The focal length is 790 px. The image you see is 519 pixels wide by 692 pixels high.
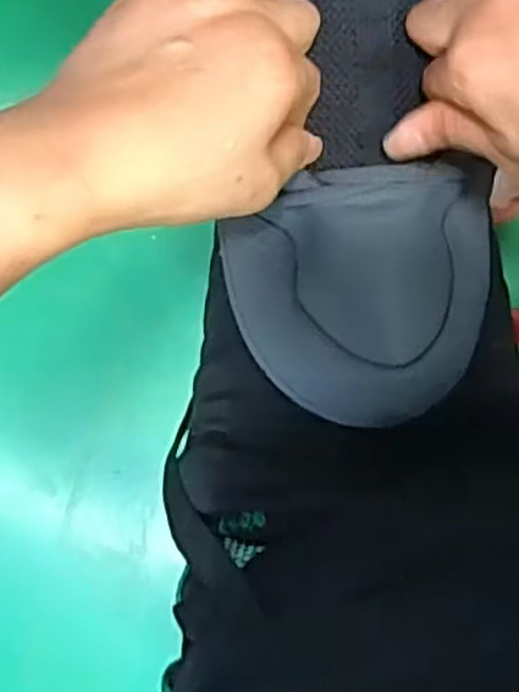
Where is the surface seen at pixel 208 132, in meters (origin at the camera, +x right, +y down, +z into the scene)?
(-0.017, -0.069, 0.248)

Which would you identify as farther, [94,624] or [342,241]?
[94,624]

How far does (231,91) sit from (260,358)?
15.2 cm

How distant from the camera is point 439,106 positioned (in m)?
0.288

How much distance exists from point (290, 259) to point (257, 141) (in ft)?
0.342

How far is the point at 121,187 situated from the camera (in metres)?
0.238

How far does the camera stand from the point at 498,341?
0.410 meters

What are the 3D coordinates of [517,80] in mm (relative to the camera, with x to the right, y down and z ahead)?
(86, -88, 246)

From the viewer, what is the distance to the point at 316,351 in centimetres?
35.5

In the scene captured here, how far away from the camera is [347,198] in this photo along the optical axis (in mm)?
328

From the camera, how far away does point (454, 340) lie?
36.0 centimetres

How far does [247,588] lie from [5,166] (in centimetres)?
24.4

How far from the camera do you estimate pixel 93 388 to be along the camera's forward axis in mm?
930

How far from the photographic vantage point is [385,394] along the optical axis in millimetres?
348

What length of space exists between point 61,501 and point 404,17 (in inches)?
30.47

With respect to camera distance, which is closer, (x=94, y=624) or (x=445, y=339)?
(x=445, y=339)

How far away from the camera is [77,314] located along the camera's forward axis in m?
0.909

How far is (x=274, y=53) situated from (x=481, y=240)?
17.6 centimetres

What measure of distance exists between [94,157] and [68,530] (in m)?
0.791

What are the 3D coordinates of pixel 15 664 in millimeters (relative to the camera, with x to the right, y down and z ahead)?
(-264, 337, 1005)
